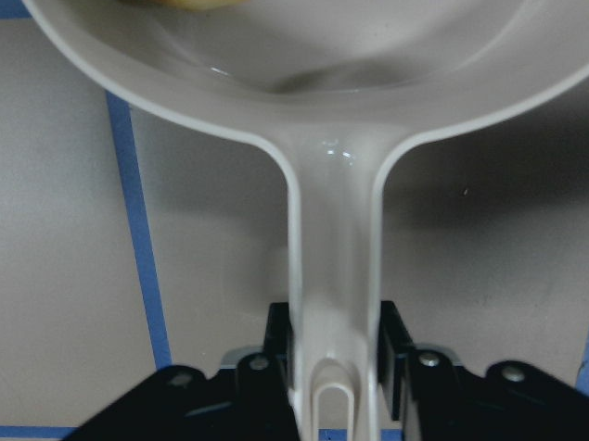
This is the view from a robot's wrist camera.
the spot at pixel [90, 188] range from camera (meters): 0.212
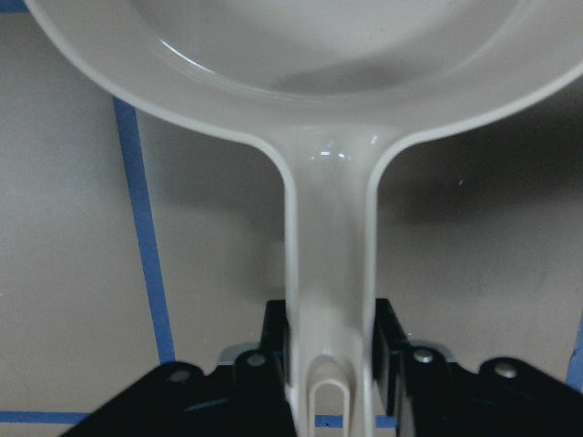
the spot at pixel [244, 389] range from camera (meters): 0.095
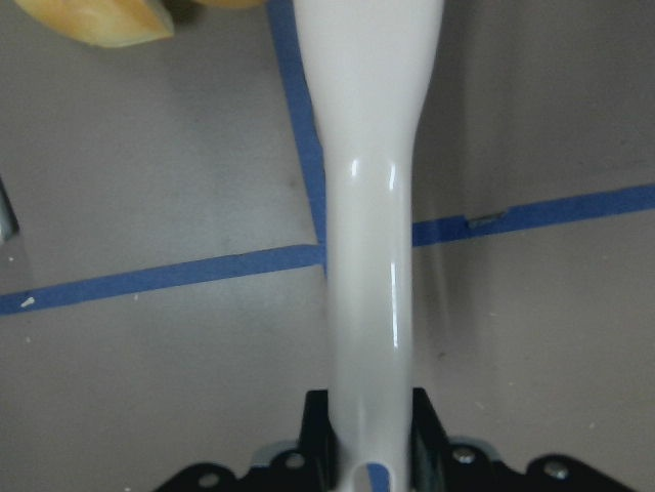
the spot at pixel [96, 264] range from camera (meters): 0.206
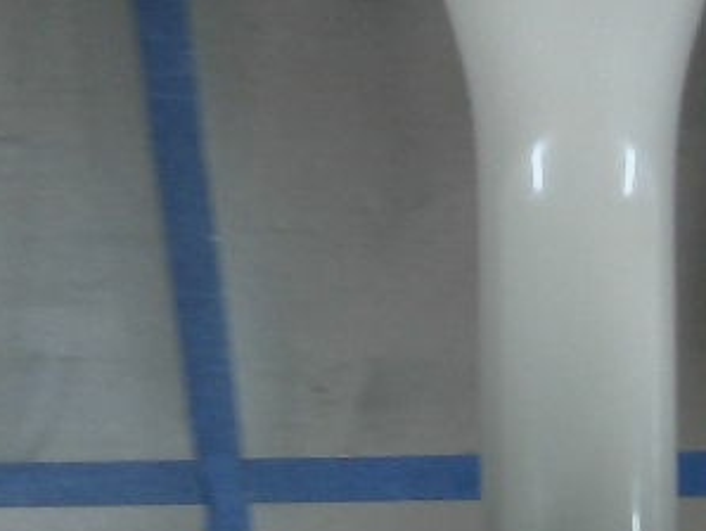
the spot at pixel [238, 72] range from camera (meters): 0.206
